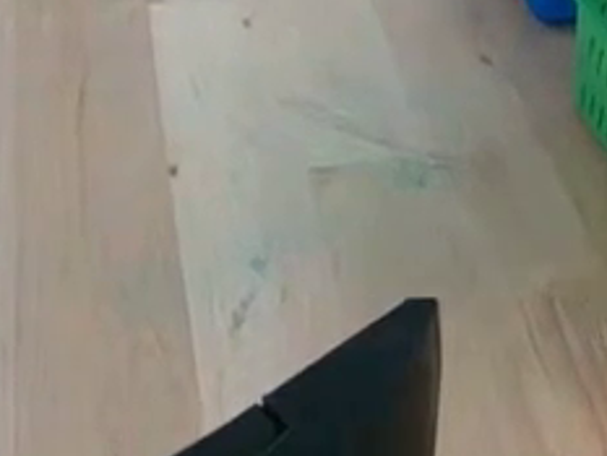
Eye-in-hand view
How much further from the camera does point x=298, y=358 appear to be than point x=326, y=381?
18.1 centimeters
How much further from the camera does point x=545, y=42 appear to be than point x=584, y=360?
9.9 centimeters
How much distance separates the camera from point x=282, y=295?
27.8 centimeters
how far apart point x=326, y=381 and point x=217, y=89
26.2 centimeters
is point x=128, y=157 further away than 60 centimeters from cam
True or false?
false
